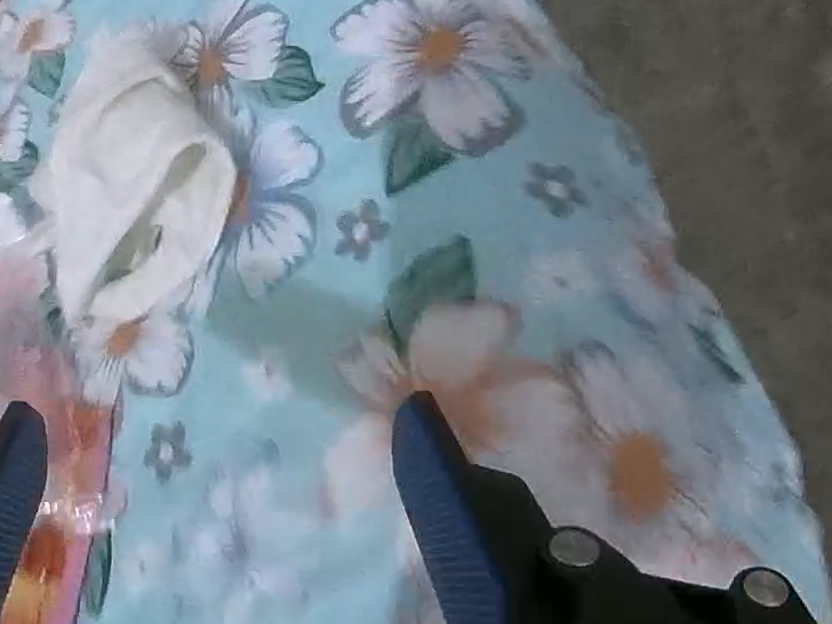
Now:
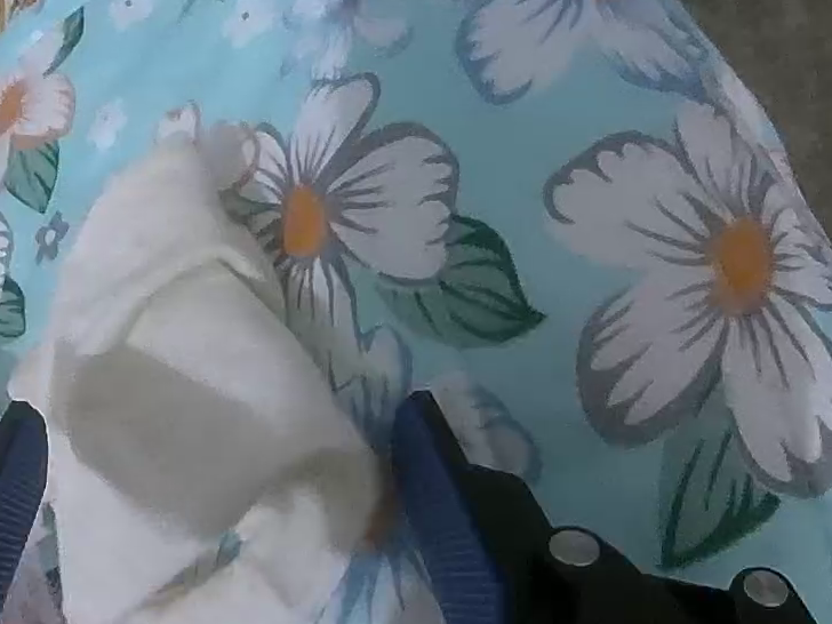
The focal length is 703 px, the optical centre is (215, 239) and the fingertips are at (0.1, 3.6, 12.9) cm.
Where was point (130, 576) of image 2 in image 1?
[97, 247]
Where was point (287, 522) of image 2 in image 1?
[189, 209]
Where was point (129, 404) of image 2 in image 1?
[102, 148]
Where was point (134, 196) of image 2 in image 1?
[110, 55]
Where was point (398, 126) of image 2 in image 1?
[260, 7]
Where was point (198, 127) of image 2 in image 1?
[154, 28]
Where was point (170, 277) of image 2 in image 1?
[129, 87]
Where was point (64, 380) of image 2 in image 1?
[64, 159]
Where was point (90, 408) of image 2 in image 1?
[80, 156]
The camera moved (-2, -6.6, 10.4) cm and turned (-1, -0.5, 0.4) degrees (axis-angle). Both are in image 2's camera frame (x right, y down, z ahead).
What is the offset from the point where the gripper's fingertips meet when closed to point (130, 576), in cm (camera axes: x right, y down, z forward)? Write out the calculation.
Match in image 1: (97, 247)
Lens distortion: too large to triangulate
Depth ≈ 12.5 cm
Right of the camera ≈ -1.7 cm
Down from the camera ≈ 6.6 cm
From the fingertips = (right, down, depth) − fingertips = (-1.7, 6.6, 12.5) − (0.1, 3.6, 12.9) = (-1.8, 3.0, -0.4) cm
Is that point where the fingertips would close? no
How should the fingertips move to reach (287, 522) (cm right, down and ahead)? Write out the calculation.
Match in image 1: (189, 209)
Lens distortion: large, but it mostly cancels out here
Without the rotation = (189, 209) rotated by (1, 0.5, -0.4) degrees = (195, 197)
Disparity in y = 197 − 522 = -325 px
Pixels from centre = 197 − 239 = -42 px
Depth = (focal length × move down − pixels from centre × move ahead) ÷ disparity = (703 × (-6.6) − (-42) × 10.4) ÷ (-325) = (-4639.8 − (-436.8)) ÷ (-325) = -4203 ÷ (-325) = 12.9 cm
Right of the camera ≈ 1.4 cm
Down from the camera ≈ 5.5 cm
From the fingertips = (right, down, depth) − fingertips = (1.4, 5.5, 12.9) − (0.1, 3.6, 12.9) = (1.3, 1.9, 0.0) cm
Is that point where the fingertips would close? no
